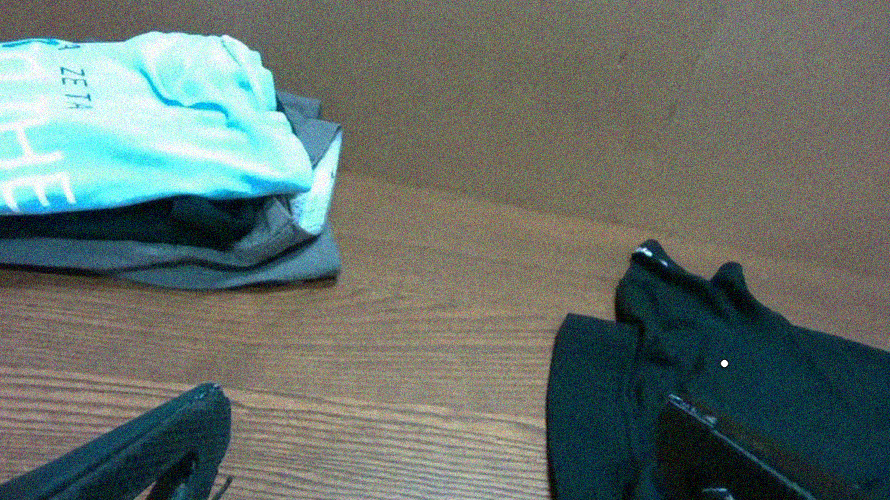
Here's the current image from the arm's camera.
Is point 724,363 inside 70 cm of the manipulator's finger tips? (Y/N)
Y
